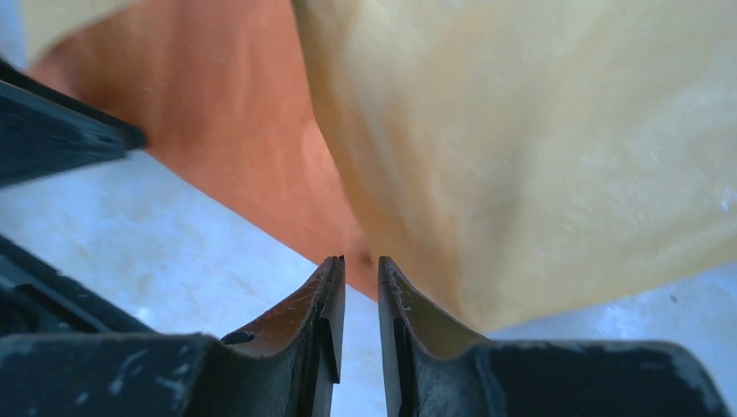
Of the surface at <312, 324> and the surface at <537, 313>, the camera is farther from the surface at <537, 313>.
The surface at <412, 114> has a depth from the camera of 182 mm.
Of the two, the surface at <542, 204> and the surface at <356, 250>, the one nearest the camera is the surface at <542, 204>.
The camera sees the surface at <438, 168> at a depth of 179 mm.
In this image, the depth of the surface at <421, 283> is roughly 186 mm.
Between the surface at <412, 114> and the surface at <356, 250>, the distance is 75 mm.
